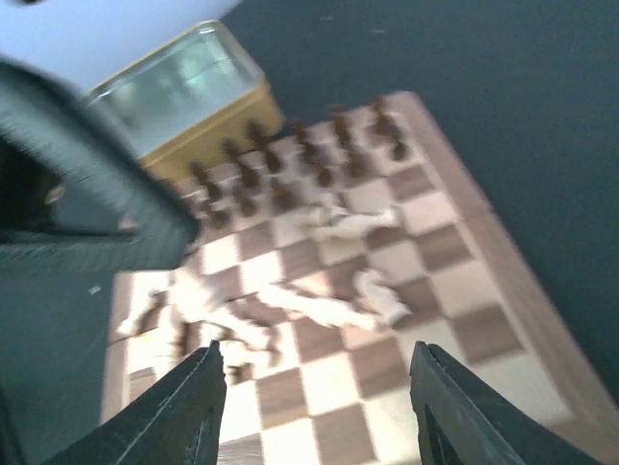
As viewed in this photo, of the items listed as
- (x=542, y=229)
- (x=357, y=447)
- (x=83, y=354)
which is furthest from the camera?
(x=83, y=354)

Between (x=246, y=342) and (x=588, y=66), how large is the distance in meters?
0.351

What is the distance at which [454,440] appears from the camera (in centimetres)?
6.9

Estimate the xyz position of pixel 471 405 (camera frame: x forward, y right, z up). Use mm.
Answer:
(62, 26, -28)

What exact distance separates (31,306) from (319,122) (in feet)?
1.100

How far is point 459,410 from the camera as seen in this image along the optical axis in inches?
2.53

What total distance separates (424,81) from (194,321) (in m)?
0.300

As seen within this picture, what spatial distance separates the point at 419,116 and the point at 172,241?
0.829 feet

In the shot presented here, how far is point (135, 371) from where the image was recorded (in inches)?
10.50

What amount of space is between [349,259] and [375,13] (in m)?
0.349

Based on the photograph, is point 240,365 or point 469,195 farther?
point 469,195

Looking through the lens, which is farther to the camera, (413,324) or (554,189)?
(554,189)

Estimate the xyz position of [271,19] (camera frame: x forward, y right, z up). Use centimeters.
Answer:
(53.2, -5.3, 29.6)

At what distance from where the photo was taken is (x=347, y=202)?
0.289 metres

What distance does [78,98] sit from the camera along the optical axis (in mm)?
139

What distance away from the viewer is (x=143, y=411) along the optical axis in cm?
6.1

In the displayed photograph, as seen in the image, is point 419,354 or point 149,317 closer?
point 419,354

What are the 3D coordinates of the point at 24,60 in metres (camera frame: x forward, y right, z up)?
(0.498, -0.375, 0.226)

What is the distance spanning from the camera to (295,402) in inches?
8.82

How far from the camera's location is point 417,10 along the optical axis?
0.437 meters

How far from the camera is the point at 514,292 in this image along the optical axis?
219mm

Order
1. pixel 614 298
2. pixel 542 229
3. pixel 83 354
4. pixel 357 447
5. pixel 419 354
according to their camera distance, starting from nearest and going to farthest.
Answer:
pixel 419 354
pixel 357 447
pixel 614 298
pixel 542 229
pixel 83 354

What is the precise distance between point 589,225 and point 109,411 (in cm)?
34.1
